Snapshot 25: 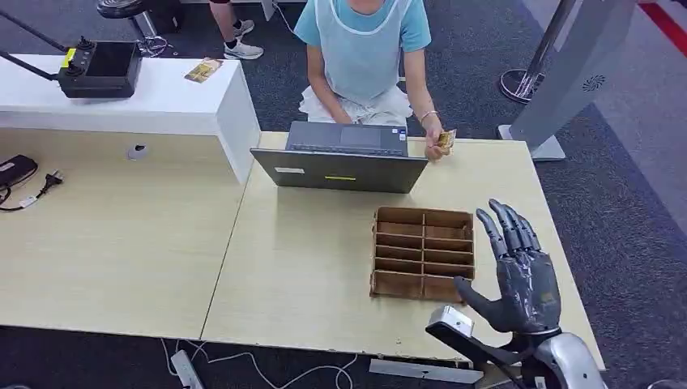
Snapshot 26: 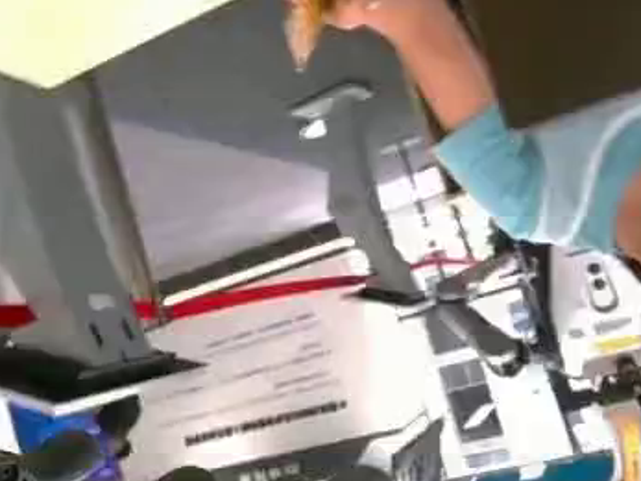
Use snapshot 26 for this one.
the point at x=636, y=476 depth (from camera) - 2.01 m
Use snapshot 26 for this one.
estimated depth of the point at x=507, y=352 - 2.28 m
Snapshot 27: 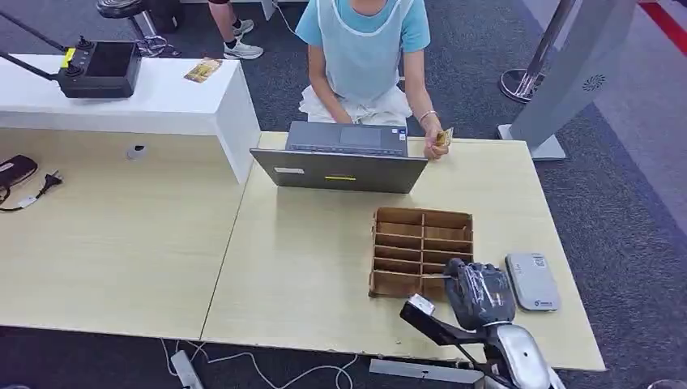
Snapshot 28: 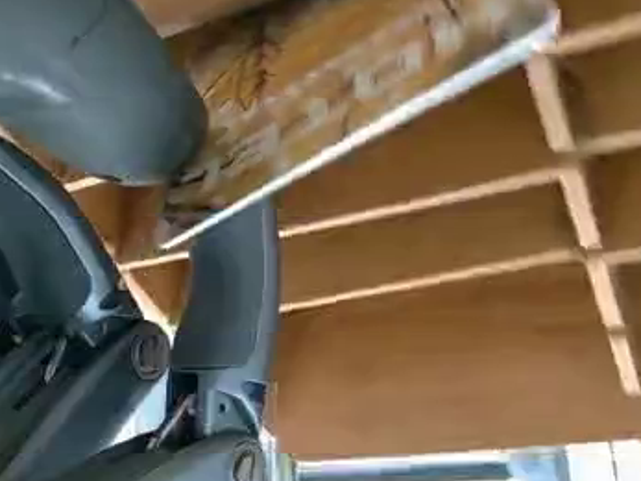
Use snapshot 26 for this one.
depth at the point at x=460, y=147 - 0.94 m
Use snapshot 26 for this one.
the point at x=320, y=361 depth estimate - 7.64 m
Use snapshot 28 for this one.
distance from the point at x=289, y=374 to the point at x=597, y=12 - 0.14 m
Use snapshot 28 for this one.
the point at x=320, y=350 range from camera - 0.24 m
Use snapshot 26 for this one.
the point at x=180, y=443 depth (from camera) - 8.03 m
